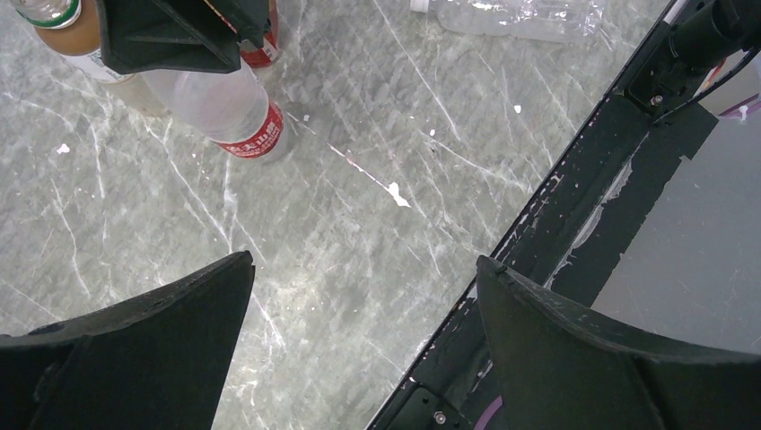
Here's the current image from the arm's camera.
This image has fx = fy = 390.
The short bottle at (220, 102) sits 19 cm from the gripper's fingertips.
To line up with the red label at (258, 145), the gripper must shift left.
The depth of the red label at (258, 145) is 35 cm.
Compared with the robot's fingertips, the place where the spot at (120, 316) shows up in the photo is lower.
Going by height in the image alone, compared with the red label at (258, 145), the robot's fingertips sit lower.
